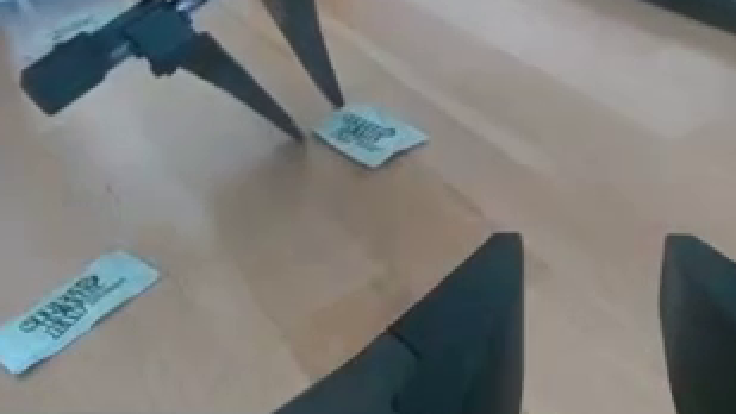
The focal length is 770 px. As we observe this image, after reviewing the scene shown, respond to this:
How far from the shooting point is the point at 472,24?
1.574 feet

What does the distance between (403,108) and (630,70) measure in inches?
4.86

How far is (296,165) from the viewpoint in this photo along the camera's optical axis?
394 mm

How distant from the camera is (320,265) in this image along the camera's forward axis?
0.329m

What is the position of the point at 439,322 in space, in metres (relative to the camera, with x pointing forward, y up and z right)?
(0.077, -0.011, 0.007)

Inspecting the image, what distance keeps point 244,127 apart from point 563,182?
185 mm

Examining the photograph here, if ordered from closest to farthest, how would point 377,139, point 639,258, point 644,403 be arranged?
point 644,403
point 639,258
point 377,139

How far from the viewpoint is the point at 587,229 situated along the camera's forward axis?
306mm

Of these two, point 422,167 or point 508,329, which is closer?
point 508,329

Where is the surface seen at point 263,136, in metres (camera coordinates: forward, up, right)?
(0.422, 0.038, -0.053)

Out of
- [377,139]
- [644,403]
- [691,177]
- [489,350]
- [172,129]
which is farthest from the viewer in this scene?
[172,129]

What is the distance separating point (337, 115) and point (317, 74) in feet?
0.088

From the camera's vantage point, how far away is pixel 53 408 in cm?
30.2

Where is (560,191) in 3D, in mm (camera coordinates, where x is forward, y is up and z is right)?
(329, 7, 84)

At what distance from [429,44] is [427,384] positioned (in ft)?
1.386

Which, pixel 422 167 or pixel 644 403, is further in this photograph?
pixel 422 167

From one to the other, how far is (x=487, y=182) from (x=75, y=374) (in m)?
0.178

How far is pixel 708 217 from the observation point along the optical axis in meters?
0.294

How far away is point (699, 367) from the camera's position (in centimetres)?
8.5

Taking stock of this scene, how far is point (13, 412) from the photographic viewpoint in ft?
1.004

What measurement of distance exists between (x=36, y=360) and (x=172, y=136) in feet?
0.506

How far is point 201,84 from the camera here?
1.601 feet

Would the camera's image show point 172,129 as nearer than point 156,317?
No
